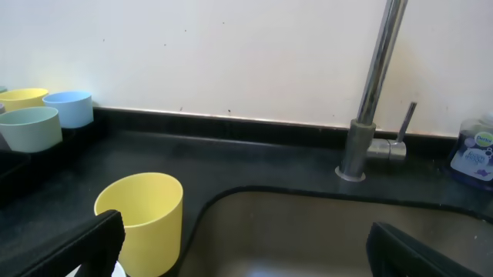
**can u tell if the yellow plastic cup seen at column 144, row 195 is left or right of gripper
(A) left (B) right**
A

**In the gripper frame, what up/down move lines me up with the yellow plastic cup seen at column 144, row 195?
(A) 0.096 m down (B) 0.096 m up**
A

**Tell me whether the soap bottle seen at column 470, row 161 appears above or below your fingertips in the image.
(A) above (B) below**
A

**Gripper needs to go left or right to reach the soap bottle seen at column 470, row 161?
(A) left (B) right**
B

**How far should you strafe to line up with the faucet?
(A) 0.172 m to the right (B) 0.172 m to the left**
A

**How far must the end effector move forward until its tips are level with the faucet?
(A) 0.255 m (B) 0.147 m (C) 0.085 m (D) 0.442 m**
A

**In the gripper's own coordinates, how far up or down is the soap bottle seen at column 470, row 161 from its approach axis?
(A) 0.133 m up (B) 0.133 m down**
B

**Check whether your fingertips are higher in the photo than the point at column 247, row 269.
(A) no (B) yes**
B

